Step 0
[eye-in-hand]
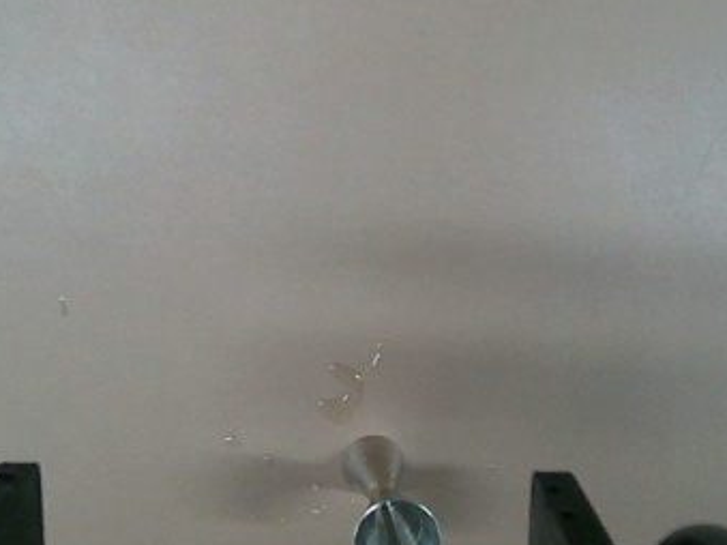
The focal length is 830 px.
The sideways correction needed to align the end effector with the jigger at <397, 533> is 4.3 cm to the right.
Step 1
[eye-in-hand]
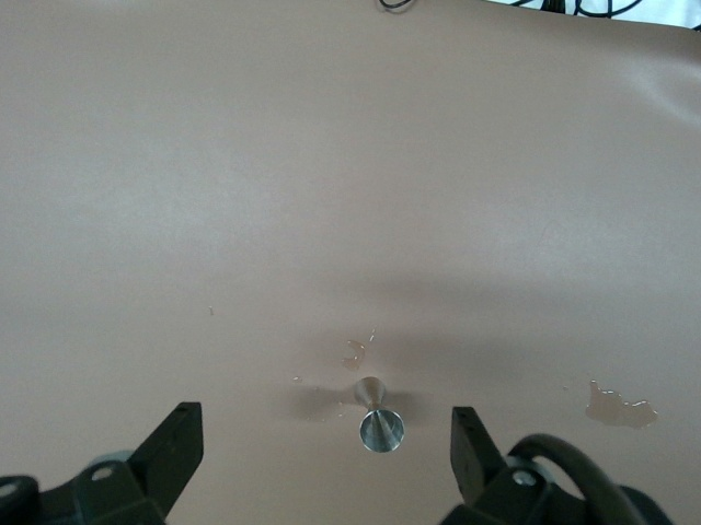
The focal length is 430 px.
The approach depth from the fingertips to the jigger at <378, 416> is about 29.3 cm.
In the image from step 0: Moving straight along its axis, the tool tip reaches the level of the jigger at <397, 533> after 28.7 cm.
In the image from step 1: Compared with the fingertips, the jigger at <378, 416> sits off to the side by 3.7 cm to the right.
